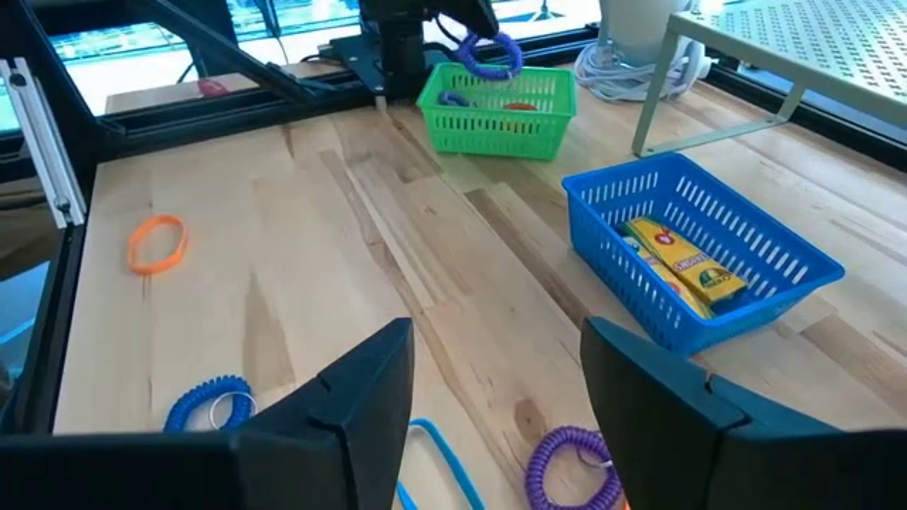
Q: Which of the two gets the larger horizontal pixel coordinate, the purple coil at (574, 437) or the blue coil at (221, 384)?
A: the purple coil
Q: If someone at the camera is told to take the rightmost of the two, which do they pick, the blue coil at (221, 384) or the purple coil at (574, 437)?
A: the purple coil
